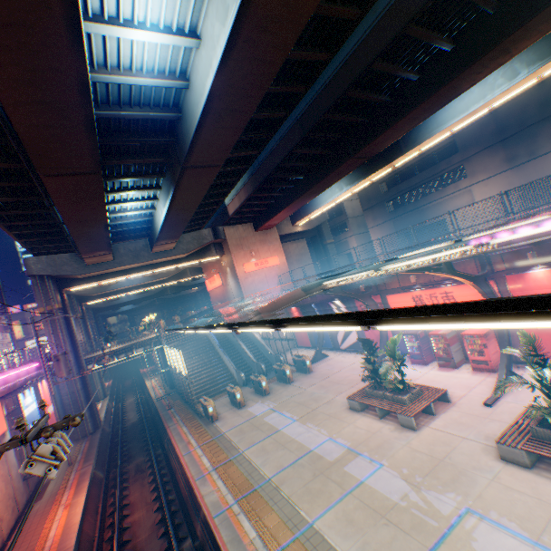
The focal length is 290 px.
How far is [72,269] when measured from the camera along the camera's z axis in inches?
977

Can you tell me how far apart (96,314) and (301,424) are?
55480 millimetres

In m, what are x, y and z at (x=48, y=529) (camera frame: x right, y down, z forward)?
(-9.84, 11.02, 12.55)

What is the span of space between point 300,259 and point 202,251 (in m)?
13.4

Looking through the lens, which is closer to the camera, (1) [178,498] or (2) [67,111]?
(2) [67,111]

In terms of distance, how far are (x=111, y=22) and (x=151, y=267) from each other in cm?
2352

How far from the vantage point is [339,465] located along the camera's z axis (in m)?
11.1

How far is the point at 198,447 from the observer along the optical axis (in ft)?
52.4

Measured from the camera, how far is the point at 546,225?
4258 mm

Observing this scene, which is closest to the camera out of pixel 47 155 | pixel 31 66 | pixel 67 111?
pixel 31 66

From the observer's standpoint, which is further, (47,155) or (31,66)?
(47,155)

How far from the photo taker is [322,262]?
3971 centimetres

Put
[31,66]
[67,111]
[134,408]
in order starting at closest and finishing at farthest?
[31,66] < [67,111] < [134,408]

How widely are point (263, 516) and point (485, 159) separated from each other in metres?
37.2

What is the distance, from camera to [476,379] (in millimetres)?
14321

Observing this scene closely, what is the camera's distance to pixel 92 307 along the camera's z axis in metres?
55.5

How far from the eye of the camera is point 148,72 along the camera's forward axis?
9883mm

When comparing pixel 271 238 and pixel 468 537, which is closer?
pixel 468 537

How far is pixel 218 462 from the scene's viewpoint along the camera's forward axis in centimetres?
1378

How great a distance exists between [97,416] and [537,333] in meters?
31.3

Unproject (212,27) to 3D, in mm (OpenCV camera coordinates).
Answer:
(-1777, -7000, 8180)

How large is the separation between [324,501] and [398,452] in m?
3.31

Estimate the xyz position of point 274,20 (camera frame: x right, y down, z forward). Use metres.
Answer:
(-0.03, -6.65, 7.56)
